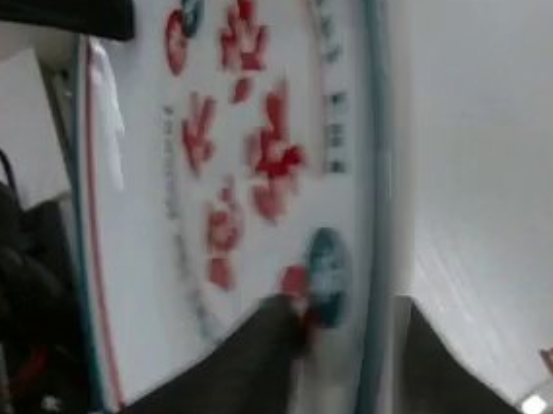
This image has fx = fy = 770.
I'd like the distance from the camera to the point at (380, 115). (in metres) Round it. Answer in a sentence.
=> The camera sees the point at (380, 115) at a depth of 0.11 m.
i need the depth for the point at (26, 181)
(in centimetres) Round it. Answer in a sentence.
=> The distance from the camera to the point at (26, 181) is 70 cm.
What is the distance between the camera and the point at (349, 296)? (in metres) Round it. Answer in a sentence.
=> The z-distance from the camera to the point at (349, 296) is 0.12 m.
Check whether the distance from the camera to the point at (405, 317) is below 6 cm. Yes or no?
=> No.
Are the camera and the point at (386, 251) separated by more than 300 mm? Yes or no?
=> No.
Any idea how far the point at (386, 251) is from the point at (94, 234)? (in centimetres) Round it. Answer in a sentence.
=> The point at (386, 251) and the point at (94, 234) sit about 15 cm from each other.
